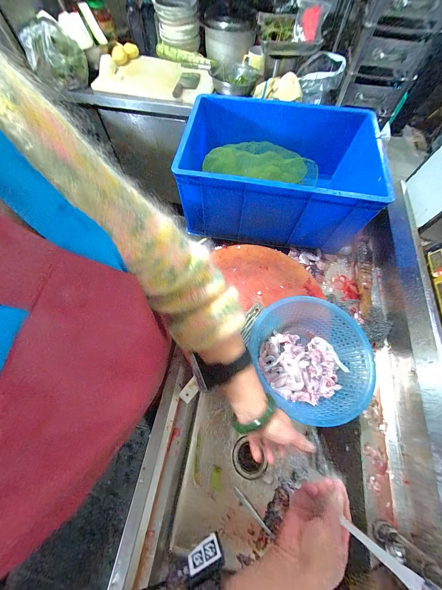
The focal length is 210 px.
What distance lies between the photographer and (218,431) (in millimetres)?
674

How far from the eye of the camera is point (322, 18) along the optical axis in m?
0.92

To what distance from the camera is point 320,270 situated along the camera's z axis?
2.084 feet

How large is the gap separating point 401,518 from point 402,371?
286 mm

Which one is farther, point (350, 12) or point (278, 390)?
point (350, 12)

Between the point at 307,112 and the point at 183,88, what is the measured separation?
0.82m

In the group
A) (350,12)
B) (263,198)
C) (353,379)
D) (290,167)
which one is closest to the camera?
(353,379)

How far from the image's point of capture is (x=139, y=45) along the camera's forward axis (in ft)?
4.10

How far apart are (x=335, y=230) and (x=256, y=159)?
11.49 inches

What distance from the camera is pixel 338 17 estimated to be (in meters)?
0.90

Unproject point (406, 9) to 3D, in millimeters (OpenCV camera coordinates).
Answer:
(597, -920, 668)

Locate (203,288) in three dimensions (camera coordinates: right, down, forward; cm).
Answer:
(-2.2, -0.9, 27.3)

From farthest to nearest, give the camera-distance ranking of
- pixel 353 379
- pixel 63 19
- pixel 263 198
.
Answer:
pixel 63 19, pixel 263 198, pixel 353 379

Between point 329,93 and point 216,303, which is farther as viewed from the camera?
point 329,93

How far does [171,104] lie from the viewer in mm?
974

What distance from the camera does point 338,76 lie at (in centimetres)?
89.7

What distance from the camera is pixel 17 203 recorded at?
116 millimetres

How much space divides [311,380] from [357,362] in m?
0.10

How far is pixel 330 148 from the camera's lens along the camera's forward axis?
26.56 inches

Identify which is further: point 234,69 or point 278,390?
point 234,69

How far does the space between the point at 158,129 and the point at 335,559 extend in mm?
1495

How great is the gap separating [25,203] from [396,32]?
4.124ft

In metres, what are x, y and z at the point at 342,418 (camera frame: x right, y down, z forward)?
(0.220, 0.223, 0.376)
